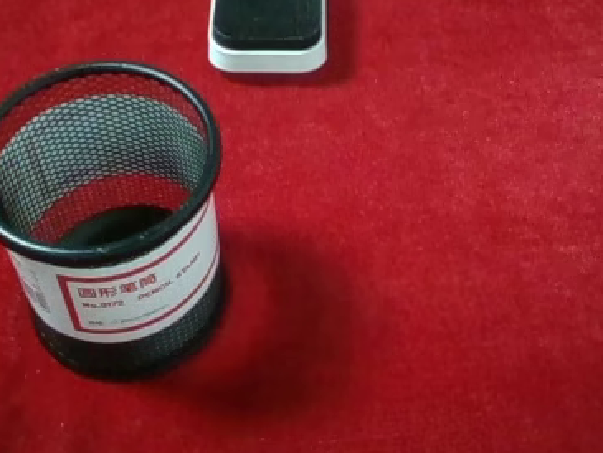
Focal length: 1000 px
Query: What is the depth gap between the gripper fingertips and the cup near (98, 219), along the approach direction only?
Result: around 0.295 m
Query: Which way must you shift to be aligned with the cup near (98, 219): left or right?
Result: left
